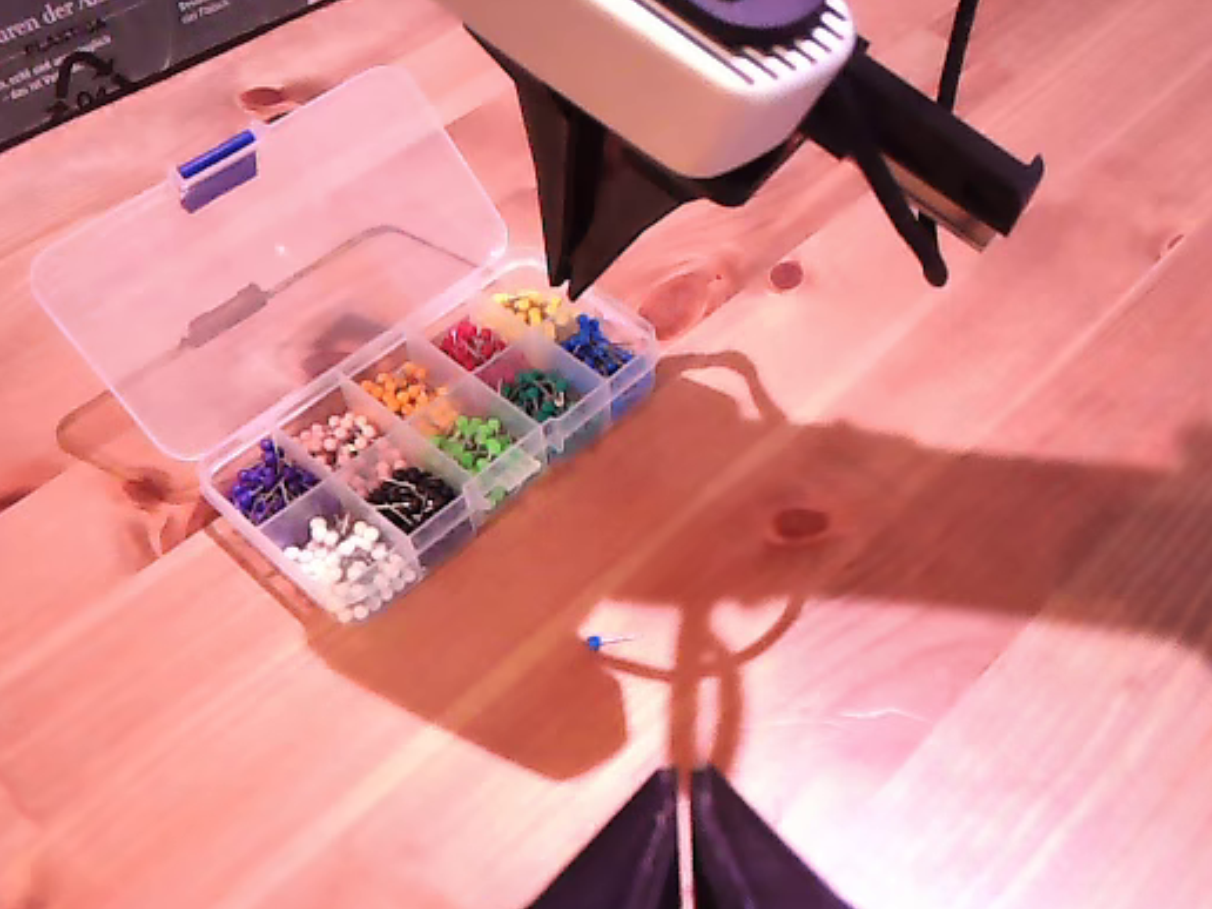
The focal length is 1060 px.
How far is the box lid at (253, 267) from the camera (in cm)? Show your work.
True size ≈ 12.9 cm
Endpoints: (98, 369), (449, 139)
Size in pixels = √((449 − 98)² + (369 − 139)²) = 420 px
Distance = focal length × true size ÷ size in pixels = 1060 × 12.9 ÷ 420 = 32.6 cm
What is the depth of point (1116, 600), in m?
0.287
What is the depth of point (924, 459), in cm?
31.5
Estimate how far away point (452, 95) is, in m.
0.414
